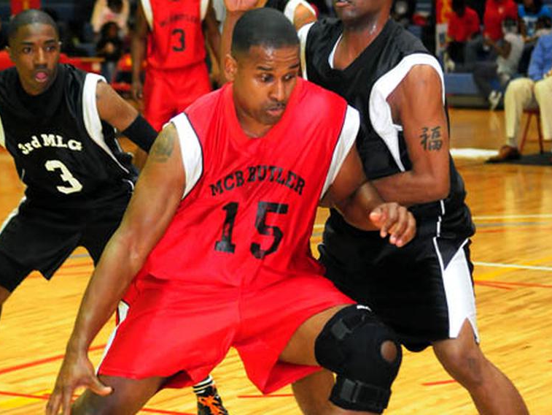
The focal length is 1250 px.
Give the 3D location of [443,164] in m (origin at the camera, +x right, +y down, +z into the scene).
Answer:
(0.50, -0.13, 3.70)

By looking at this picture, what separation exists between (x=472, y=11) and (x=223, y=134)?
1547 centimetres

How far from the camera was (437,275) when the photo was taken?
3798mm

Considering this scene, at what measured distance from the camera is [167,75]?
9165 mm

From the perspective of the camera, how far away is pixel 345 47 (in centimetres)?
388

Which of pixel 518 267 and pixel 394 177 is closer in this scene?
pixel 394 177

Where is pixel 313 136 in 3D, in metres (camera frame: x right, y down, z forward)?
(0.11, -0.20, 3.48)

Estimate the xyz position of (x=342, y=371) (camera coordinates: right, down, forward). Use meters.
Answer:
(0.18, 0.44, 3.36)

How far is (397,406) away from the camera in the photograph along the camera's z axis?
15.7 ft

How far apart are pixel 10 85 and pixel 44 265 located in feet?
2.24

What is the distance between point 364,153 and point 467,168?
28.2 ft

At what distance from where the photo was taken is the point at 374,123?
12.3 feet

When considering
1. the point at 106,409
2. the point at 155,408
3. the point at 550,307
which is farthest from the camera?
the point at 550,307

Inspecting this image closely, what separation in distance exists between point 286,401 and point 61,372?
5.72 feet

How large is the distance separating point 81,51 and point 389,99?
15.2 m

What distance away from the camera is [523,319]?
20.3 feet

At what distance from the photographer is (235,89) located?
11.4 ft

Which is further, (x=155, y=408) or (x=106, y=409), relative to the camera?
(x=155, y=408)

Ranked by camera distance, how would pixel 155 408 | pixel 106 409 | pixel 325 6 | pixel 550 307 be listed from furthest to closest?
pixel 325 6, pixel 550 307, pixel 155 408, pixel 106 409

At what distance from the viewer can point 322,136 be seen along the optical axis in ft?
11.5

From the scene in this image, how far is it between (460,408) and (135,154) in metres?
4.50

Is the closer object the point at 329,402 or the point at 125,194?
the point at 329,402

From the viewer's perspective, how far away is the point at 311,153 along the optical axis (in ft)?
11.4
